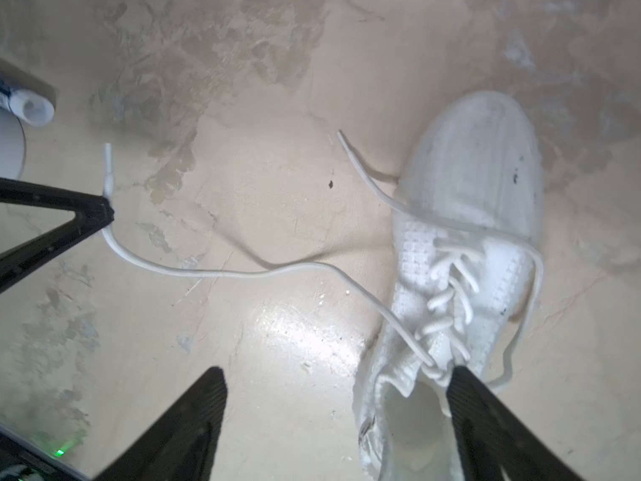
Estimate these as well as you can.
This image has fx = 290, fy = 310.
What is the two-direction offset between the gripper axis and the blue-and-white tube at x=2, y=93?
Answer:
0.292 m to the left / 0.071 m up
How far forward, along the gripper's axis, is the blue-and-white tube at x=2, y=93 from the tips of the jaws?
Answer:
0.215 m
